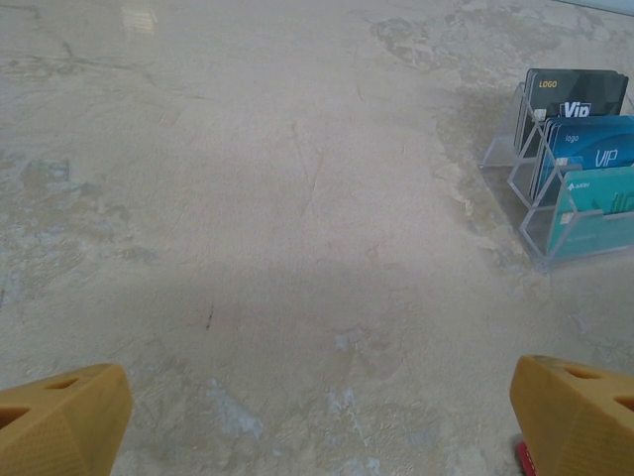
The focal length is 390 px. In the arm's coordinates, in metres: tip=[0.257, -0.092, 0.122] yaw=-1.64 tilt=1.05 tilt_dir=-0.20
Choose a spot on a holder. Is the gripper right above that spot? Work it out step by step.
Holder: at (592, 232)
Where the gripper would land: (264, 430)
Gap right in the picture ≈ 0.214 m
Gap up in the picture ≈ 0.124 m
Picture right, in the arm's axes = (cos(yaw), sin(yaw)) = (cos(-1.64), sin(-1.64)) = (-0.069, -0.998)
Picture up, in the arm's axes = (-sin(yaw), cos(yaw)) = (0.998, -0.069)
Move = gap right × picture right + gap up × picture up = 0.214 × (-0.069, -0.998) + 0.124 × (0.998, -0.069) = (0.109, -0.222) m
New position = tip + move = (0.257, -0.092) + (0.109, -0.222) = (0.366, -0.314) m
Distance to move = √(0.109² + (-0.222)²) = 0.247 m
Lined up (within 0.02 m)? 0.247 ≥ 0.02, so no
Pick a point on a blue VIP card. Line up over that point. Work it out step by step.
Blue VIP card: at (599, 192)
Where the gripper would land: (264, 430)
Gap right in the picture ≈ 0.212 m
Gap up in the picture ≈ 0.144 m
Picture right, in the arm's axes = (cos(yaw), sin(yaw)) = (cos(-1.64), sin(-1.64)) = (-0.069, -0.998)
Picture up, in the arm's axes = (-sin(yaw), cos(yaw)) = (0.998, -0.069)
Move = gap right × picture right + gap up × picture up = 0.212 × (-0.069, -0.998) + 0.144 × (0.998, -0.069) = (0.129, -0.222) m
New position = tip + move = (0.257, -0.092) + (0.129, -0.222) = (0.386, -0.314) m
Distance to move = √(0.129² + (-0.222)²) = 0.257 m
Already lined up (within 0.02 m)? 0.257 ≥ 0.02, so no
